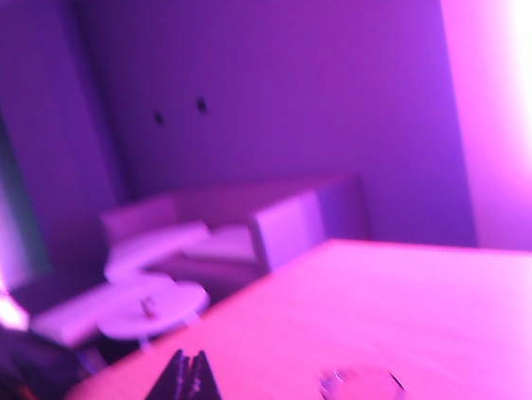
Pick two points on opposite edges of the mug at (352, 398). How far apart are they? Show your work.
Actual span ≈ 8.2 cm
Edge pixels: (323, 398), (404, 398)
Span in the image = 404 − 323 = 81 px
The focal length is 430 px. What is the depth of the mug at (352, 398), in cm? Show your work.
Depth = focal length × actual span / span in the image = 430 × 8.2 / 81 = 43.5 cm
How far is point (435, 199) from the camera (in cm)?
190.2
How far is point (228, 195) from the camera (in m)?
2.689
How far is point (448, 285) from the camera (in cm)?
83.1
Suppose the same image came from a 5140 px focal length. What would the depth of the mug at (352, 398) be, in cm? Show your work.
Depth = focal length × actual span / span in the image = 5140 × 8.2 / 81 = 520.3 cm
